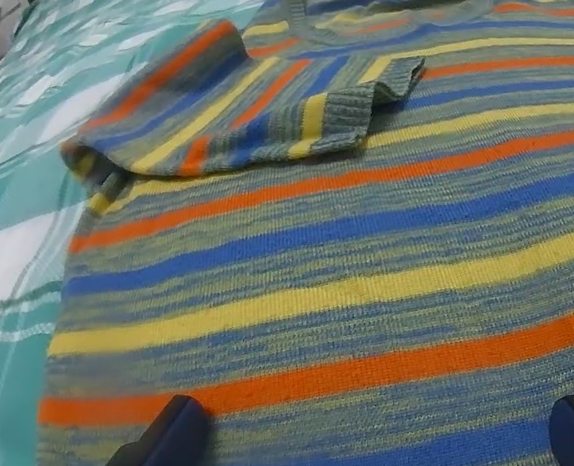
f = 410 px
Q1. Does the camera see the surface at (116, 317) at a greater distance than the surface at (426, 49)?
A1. No.

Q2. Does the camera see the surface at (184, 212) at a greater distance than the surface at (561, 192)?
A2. Yes.

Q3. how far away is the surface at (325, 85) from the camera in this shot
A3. 8.4 inches.

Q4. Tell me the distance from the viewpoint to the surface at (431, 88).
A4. 7.6 inches.

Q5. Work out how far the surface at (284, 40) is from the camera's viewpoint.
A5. 11.1 inches.

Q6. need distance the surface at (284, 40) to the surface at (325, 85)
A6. 3.8 inches.

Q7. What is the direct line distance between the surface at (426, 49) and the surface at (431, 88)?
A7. 2.0 inches.

